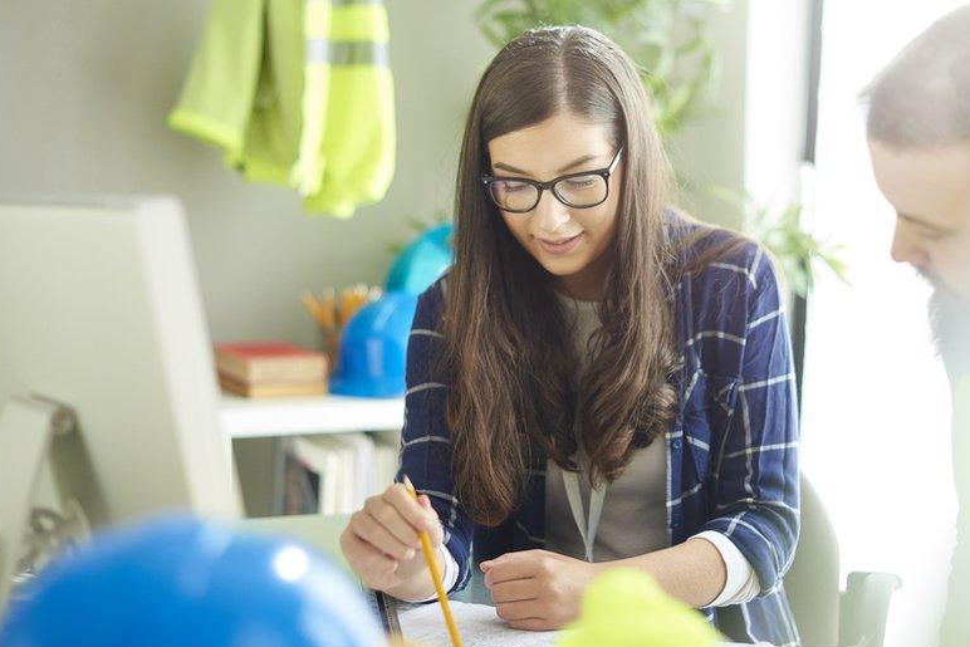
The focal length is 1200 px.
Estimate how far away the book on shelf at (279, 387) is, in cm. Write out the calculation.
Edge pixels: (219, 386), (327, 391)
Physical size ≈ 24.6 cm
Apparent size = √((327 − 219)² + (391 − 386)²) = 108 px
Distance from the camera = focal length × physical size / apparent size = 1200 × 24.6 / 108 = 273.3 cm
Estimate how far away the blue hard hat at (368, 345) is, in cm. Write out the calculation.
Edge pixels: (384, 292), (368, 398)
Physical size ≈ 24.2 cm
Apparent size = √((384 − 368)² + (398 − 292)²) = 107 px
Distance from the camera = focal length × physical size / apparent size = 1200 × 24.2 / 107 = 271.4 cm
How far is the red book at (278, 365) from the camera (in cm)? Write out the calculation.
Edge pixels: (216, 362), (328, 362)
Physical size ≈ 25.6 cm
Apparent size = 328 − 216 = 112 px
Distance from the camera = focal length × physical size / apparent size = 1200 × 25.6 / 112 = 274.3 cm
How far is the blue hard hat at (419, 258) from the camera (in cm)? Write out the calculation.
Edge pixels: (384, 287), (453, 231)
Physical size ≈ 21.6 cm
Apparent size = √((453 − 384)² + (287 − 231)²) = 89 px
Distance from the camera = focal length × physical size / apparent size = 1200 × 21.6 / 89 = 291.2 cm
